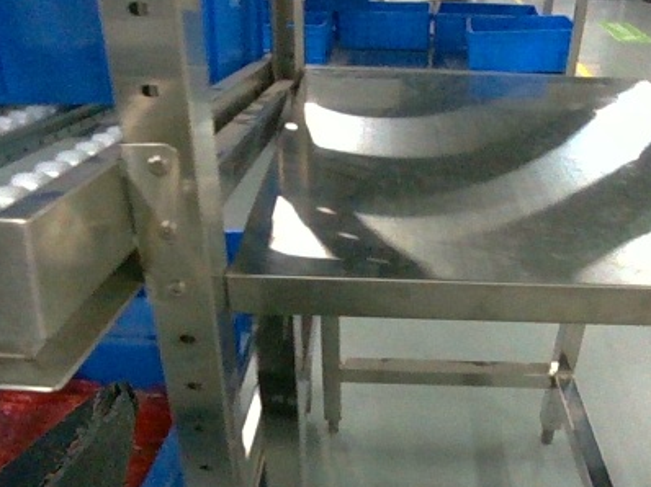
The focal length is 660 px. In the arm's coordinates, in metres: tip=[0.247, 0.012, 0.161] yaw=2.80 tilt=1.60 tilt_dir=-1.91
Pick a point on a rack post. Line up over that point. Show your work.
Rack post: at (170, 263)
Where the gripper would land: below the image
Gap right in the image: about -0.130 m
Gap up in the image: about 0.334 m
Image right, in the arm's axes = (cos(yaw), sin(yaw)) = (cos(2.80), sin(2.80)) = (-0.942, 0.335)
Image up, in the arm's axes = (-sin(yaw), cos(yaw)) = (-0.335, -0.942)
Move = gap right * image right + gap up * image up = -0.130 * (-0.942, 0.335) + 0.334 * (-0.335, -0.942) = (0.011, -0.358) m
Goal = tip + move = (0.247, 0.012) + (0.011, -0.358) = (0.258, -0.346) m
Distance to move = sqrt(0.011^2 + (-0.358)^2) = 0.358 m
Lined up before moving (within 0.02 m)? 0.358 >= 0.02, so no
